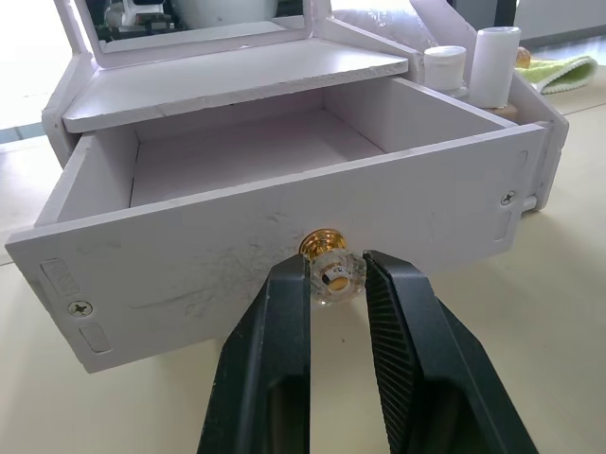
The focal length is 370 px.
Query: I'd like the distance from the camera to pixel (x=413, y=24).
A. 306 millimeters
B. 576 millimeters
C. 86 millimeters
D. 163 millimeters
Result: A
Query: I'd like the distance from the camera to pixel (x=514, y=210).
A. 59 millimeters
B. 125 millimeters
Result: B
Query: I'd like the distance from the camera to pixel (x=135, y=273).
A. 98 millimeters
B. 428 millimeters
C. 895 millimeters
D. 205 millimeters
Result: A
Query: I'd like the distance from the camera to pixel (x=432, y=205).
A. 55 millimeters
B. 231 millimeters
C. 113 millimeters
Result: C
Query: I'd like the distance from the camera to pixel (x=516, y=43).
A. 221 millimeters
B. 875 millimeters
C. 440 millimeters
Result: A
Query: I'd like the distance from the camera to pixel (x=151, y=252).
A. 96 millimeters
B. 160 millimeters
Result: A
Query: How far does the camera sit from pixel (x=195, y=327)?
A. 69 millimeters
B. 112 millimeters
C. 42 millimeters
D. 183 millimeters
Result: B
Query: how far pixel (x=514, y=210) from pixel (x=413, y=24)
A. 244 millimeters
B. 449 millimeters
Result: A
